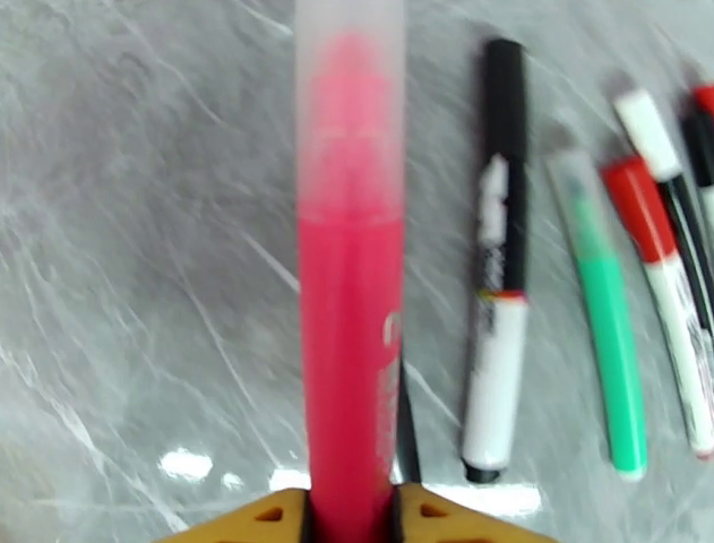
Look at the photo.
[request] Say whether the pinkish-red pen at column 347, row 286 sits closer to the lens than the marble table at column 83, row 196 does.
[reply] Yep.
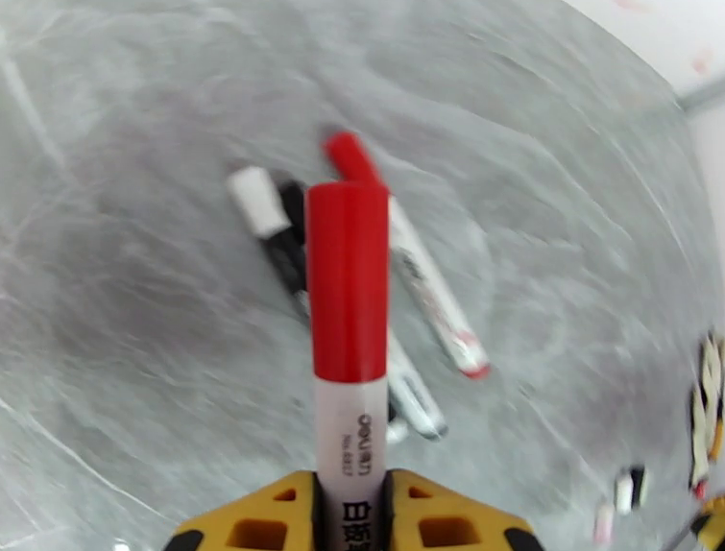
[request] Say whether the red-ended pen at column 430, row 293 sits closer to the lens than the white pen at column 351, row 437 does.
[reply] Nope.
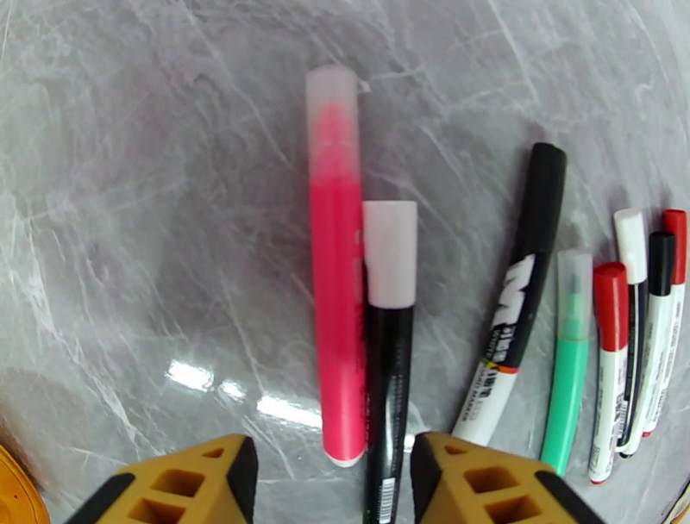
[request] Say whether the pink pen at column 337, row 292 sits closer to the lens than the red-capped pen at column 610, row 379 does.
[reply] Yep.
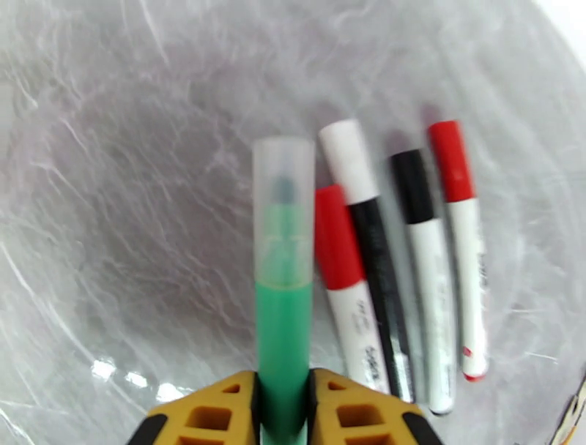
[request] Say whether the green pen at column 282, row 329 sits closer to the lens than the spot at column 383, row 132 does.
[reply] Yep.
